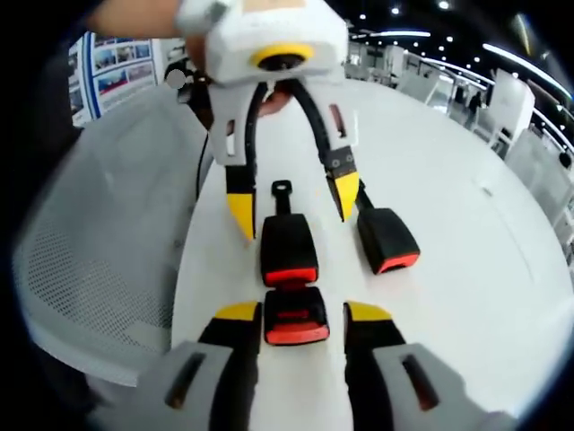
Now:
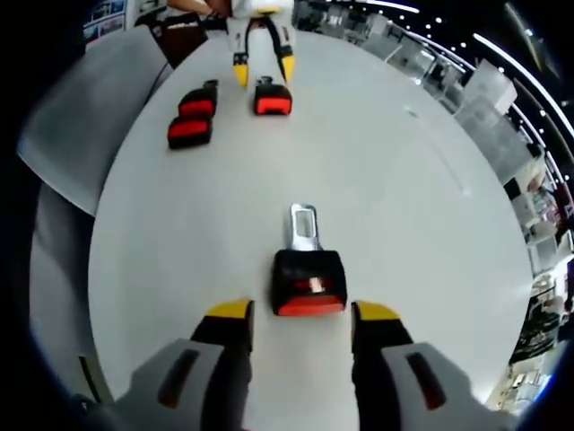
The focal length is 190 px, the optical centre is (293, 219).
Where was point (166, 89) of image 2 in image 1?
[217, 186]
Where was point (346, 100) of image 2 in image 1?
[441, 202]
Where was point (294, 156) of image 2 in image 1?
[419, 334]
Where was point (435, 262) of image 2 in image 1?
out of view
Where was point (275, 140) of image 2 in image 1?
[399, 314]
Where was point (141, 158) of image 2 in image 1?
hidden
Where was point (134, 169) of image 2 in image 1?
hidden
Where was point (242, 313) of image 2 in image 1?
on the gripper
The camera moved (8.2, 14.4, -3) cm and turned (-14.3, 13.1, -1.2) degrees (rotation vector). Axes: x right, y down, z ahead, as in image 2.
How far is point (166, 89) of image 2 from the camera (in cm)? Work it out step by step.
Same point in image 1: (217, 186)
Lens distortion: too large to triangulate
Estimated depth ~ 24.7 cm
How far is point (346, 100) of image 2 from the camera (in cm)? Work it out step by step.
Same point in image 1: (441, 202)
Lens distortion: too large to triangulate
Estimated depth ~ 30.8 cm
